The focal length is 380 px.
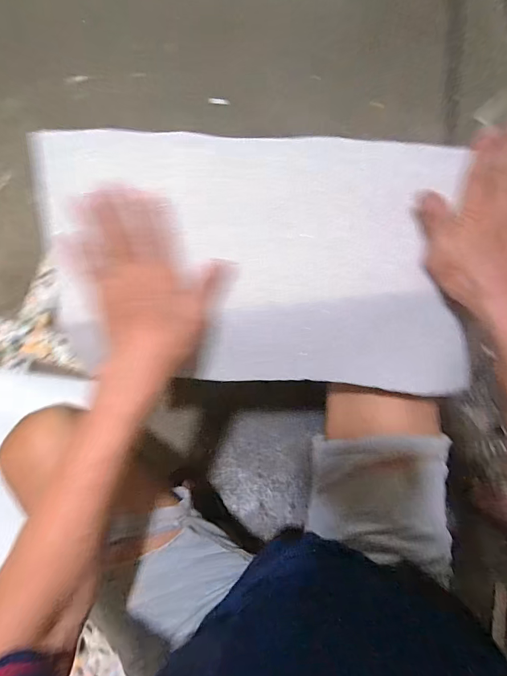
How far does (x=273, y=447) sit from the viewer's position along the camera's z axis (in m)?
0.777

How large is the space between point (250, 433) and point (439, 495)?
40.3 cm

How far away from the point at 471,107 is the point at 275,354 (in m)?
1.171

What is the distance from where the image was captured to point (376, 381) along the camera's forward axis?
0.413 meters

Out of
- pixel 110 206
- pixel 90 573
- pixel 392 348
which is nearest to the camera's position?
pixel 90 573

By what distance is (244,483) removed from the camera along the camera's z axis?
74.9 cm

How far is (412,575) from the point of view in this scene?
41.7 centimetres

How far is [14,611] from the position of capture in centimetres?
25.8

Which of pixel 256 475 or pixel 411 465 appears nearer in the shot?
pixel 411 465

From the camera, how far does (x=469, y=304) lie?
33.7cm

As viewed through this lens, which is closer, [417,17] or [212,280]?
[212,280]

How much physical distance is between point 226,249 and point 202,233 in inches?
1.05

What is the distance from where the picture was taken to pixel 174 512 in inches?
17.45

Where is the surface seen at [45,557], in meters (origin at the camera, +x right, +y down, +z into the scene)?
(-0.151, 0.160, 0.273)

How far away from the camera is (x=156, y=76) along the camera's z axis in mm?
1284

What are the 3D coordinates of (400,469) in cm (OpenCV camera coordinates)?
(17.0, 15.3, 43.6)

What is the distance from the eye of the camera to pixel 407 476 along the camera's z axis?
1.419ft

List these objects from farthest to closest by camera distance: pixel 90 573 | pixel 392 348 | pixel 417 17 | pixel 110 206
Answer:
pixel 417 17 > pixel 392 348 > pixel 110 206 > pixel 90 573

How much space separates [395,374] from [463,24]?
1.307m

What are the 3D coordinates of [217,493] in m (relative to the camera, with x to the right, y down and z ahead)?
(-0.071, 0.305, 0.738)

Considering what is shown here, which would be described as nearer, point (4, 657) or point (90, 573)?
point (4, 657)

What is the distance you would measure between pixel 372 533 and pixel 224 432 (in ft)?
1.319

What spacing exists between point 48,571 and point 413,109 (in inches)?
56.46
